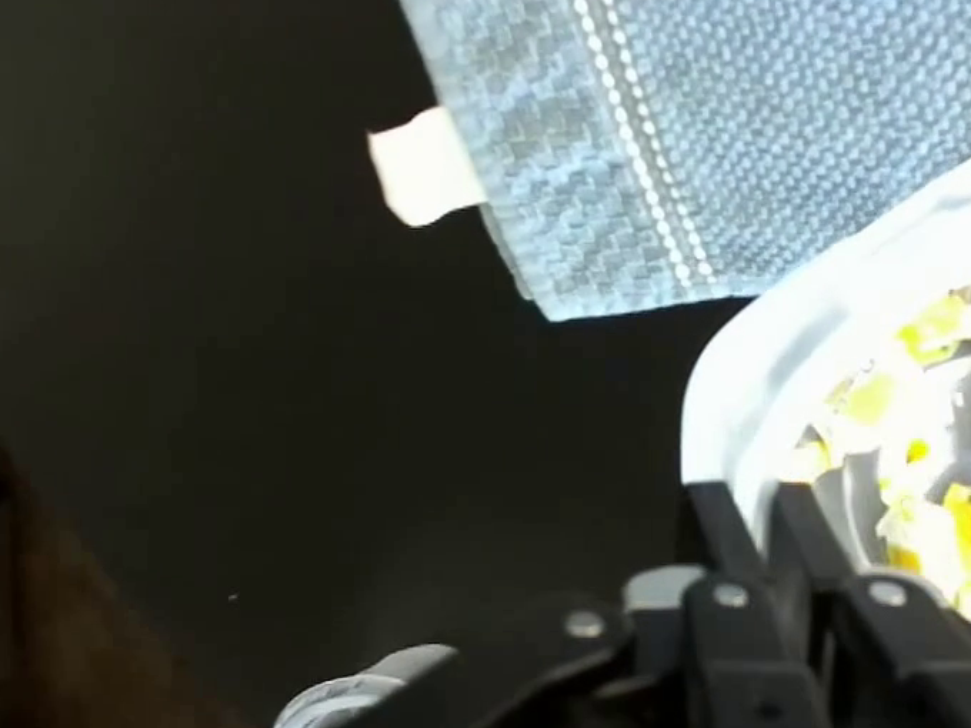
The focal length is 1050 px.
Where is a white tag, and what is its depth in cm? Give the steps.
Location: (417, 152)
Edge pixels: (404, 126), (443, 216)
Apparent size = sqrt((443 - 404)**2 + (216 - 126)**2) = 98 px
Physical size ~ 3.3 cm
Distance = focal length * physical size / apparent size = 1050 * 3.3 / 98 = 35.4 cm
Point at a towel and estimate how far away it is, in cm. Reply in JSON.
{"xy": [708, 99], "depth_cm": 31.1}
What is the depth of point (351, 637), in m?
0.579
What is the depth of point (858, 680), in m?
0.133
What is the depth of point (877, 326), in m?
0.168
